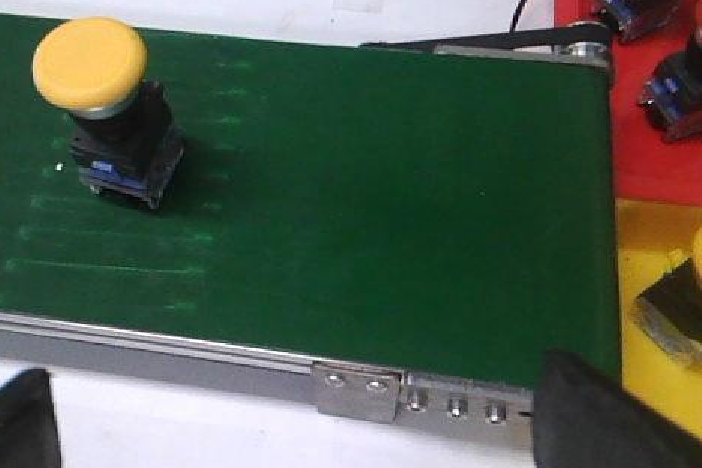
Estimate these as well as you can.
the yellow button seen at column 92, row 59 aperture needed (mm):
37
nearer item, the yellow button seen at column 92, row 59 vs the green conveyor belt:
yellow button
